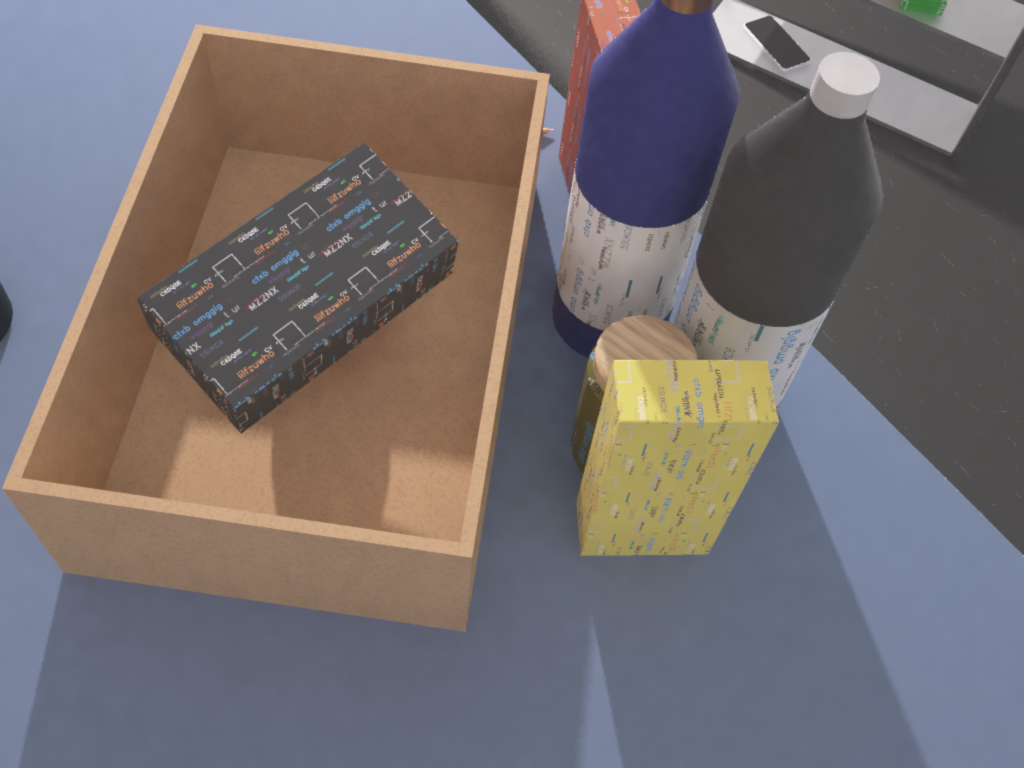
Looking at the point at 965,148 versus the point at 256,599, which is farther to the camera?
the point at 965,148

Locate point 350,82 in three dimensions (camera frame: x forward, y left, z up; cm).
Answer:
(82.8, 12.0, 22.4)

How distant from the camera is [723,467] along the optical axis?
637 millimetres

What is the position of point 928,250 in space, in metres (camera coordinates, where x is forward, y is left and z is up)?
(2.043, -0.764, 0.245)

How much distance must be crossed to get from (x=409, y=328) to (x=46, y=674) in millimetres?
334

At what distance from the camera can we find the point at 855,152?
57.0 cm

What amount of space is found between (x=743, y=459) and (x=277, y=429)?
326mm

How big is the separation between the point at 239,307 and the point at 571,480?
0.830ft

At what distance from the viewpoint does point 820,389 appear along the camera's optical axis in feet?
2.696

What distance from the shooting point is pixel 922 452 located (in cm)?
181.5

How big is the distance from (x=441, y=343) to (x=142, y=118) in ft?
1.091

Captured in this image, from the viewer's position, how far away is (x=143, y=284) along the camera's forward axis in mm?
758

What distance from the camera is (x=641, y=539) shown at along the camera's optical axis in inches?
28.34

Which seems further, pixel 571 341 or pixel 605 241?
pixel 571 341

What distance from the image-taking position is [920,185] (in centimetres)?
212.7

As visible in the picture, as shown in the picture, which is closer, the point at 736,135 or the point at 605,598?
the point at 605,598

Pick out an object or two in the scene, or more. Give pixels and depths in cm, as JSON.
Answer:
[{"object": "box", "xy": [299, 285], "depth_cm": 68.7}]

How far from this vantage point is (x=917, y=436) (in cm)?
183.1
